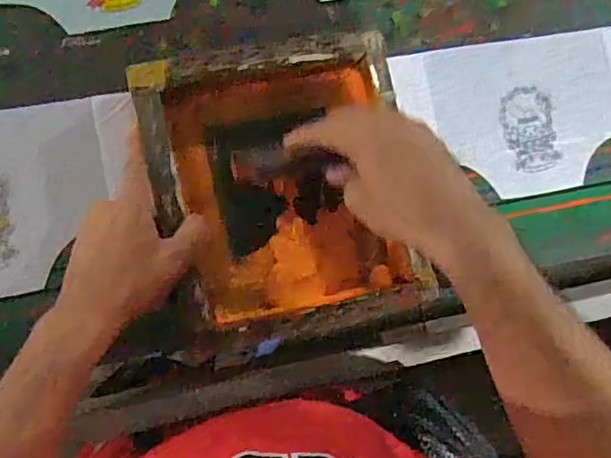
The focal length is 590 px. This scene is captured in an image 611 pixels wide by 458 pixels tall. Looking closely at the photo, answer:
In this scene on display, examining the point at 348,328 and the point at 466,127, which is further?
the point at 466,127

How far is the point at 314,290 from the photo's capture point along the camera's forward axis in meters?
0.537

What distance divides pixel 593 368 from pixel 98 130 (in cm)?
41.4

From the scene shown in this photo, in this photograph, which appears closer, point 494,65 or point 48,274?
point 48,274

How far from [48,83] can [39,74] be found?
11mm

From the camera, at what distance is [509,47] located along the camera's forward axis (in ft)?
1.980

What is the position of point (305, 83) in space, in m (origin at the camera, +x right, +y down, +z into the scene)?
(0.000, -0.125, 0.508)

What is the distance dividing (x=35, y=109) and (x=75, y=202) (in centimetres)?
8.8

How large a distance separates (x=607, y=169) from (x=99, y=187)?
50.2 centimetres

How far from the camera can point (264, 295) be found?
527 millimetres

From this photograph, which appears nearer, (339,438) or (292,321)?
(339,438)

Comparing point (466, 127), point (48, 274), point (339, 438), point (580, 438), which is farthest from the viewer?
point (466, 127)

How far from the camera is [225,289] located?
520 mm

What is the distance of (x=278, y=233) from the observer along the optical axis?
53.1 centimetres

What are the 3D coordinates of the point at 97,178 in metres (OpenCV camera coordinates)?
(-0.179, -0.044, 0.500)

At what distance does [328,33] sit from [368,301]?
23.6 centimetres

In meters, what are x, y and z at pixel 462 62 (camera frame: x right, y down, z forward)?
(0.153, -0.163, 0.586)

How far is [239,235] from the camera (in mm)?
524

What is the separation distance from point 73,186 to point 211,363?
0.630 ft

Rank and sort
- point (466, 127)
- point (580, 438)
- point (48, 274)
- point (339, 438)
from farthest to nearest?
point (466, 127), point (48, 274), point (339, 438), point (580, 438)

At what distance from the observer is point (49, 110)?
1.635ft

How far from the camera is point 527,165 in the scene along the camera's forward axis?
0.594m

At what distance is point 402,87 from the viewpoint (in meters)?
0.569
